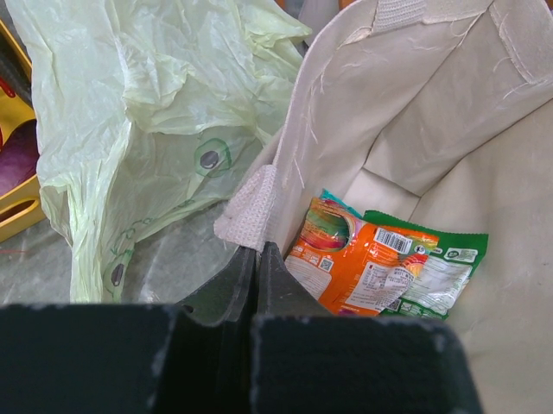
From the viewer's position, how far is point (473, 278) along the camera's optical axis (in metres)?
0.306

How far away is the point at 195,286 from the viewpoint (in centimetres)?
38.3

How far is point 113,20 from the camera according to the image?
0.252 meters

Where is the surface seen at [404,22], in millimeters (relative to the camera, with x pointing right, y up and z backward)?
(83, 120, -216)

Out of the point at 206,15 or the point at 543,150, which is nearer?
the point at 543,150

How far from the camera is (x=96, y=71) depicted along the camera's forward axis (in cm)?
25.2

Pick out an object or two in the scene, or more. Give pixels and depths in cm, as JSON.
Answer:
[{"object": "orange snack packet", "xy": [363, 267], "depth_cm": 32.8}]

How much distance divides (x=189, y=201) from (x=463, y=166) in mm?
292

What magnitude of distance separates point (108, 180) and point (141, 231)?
114 mm

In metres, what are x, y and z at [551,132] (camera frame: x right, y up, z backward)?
(0.215, 0.060, -0.260)

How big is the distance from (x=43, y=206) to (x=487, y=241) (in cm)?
36.9

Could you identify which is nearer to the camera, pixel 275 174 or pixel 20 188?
pixel 275 174

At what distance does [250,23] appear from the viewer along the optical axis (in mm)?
356

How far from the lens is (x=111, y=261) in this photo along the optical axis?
12.00 inches

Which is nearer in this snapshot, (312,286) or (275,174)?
(275,174)

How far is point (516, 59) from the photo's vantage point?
0.243 m

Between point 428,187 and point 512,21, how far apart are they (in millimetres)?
209

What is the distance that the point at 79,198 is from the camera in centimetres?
23.6
